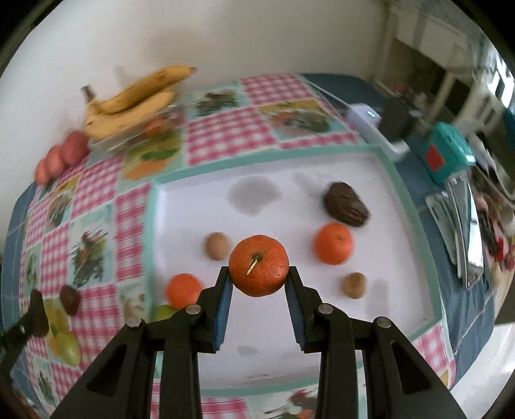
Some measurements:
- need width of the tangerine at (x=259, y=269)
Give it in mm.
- 33 millimetres
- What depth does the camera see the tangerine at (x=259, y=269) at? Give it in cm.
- 9.8 centimetres
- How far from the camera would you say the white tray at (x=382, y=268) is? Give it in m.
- 0.176 metres
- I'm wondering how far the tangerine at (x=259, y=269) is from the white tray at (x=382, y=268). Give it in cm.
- 15.6 centimetres
